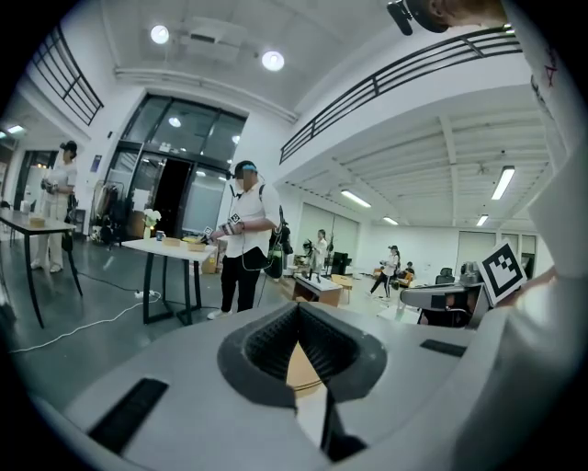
Prompt: From the camera's point of view, is the spot at pixel [268, 197] or the spot at pixel [217, 190] farther away? Reply in plain English.
Response: Between the spot at pixel [268, 197] and the spot at pixel [217, 190], the one that lies farther from the camera is the spot at pixel [217, 190].

Prompt: From the camera's point of view, is the spot at pixel [202, 273] or the spot at pixel [369, 283] farther away? Reply in plain English.
Response: Between the spot at pixel [202, 273] and the spot at pixel [369, 283], the one that lies farther from the camera is the spot at pixel [369, 283].

Prompt: From the camera's point of view, is the spot at pixel [390, 210] or the spot at pixel [303, 164] farther away? Reply in plain English.
Response: Between the spot at pixel [390, 210] and the spot at pixel [303, 164], the one that lies farther from the camera is the spot at pixel [390, 210].

Prompt: Could you estimate how far the spot at pixel [322, 289] is from the camera? Reply in plain English.
Response: The camera depth at the spot at pixel [322, 289] is 1.59 m.

Prompt: Estimate the true distance between the spot at pixel [217, 190] and the spot at pixel [369, 283]. Reply in plain English.
Response: The distance of the spot at pixel [217, 190] from the spot at pixel [369, 283] is about 6.02 m.

